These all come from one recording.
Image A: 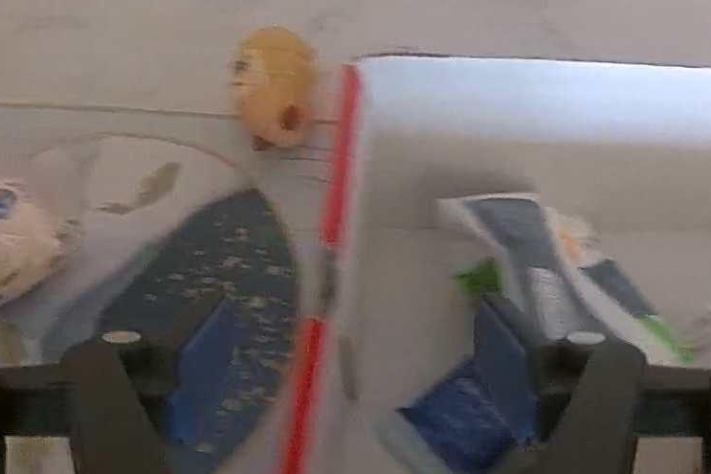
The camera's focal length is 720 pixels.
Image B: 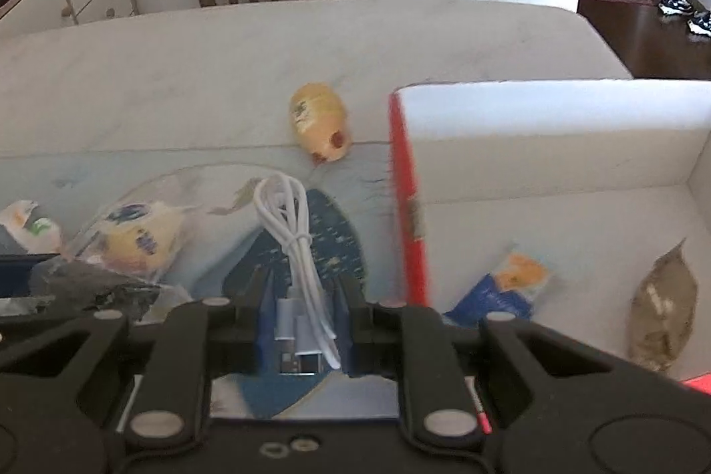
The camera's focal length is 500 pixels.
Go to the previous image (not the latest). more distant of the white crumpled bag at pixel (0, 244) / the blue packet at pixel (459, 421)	white crumpled bag
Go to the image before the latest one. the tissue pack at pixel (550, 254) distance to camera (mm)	279
